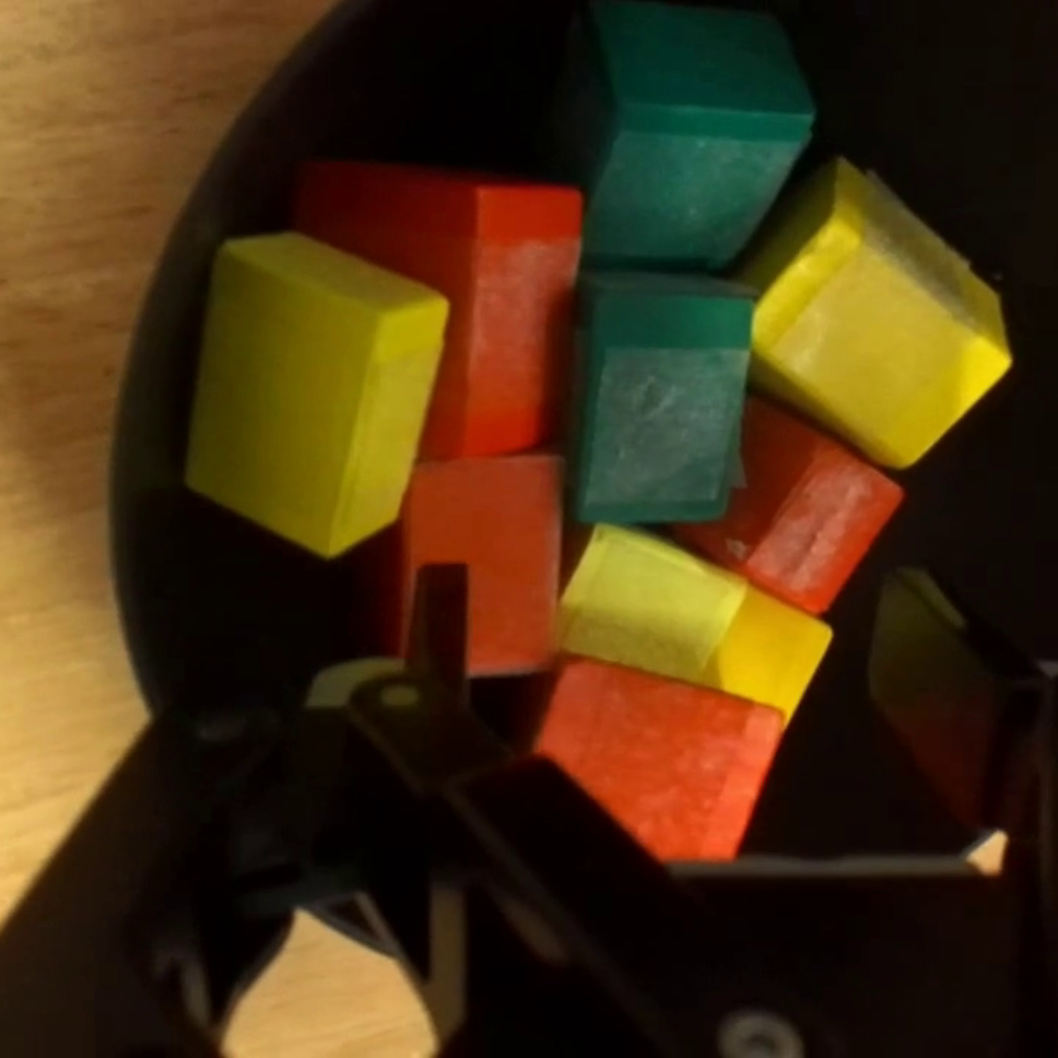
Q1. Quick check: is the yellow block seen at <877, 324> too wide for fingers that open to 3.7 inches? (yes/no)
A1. no

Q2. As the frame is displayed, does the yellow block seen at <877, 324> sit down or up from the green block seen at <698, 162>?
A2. down

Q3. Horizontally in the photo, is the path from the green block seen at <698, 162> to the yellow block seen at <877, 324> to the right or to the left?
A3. right

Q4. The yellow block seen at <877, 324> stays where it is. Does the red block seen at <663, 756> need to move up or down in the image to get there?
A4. up

